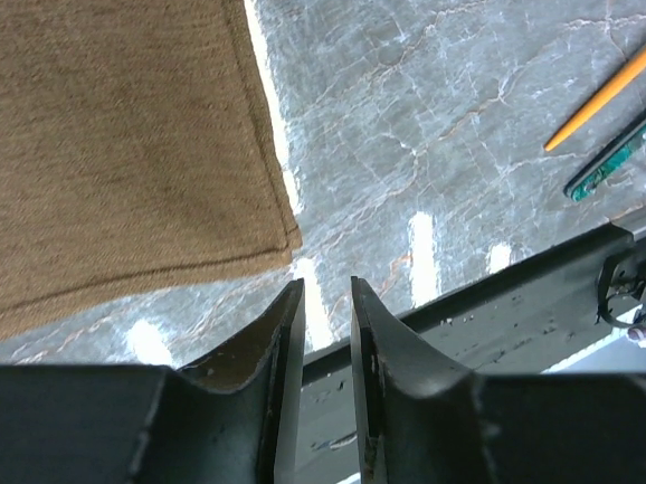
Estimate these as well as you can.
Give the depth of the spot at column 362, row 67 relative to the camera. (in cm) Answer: 17.7 cm
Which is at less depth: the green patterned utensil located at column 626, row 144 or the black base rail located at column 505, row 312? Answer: the green patterned utensil
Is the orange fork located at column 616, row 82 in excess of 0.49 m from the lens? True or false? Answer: false
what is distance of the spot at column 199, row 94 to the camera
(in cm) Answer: 15.5 cm
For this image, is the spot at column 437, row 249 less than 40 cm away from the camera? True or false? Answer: true
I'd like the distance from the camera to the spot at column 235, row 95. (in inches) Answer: 6.3 in
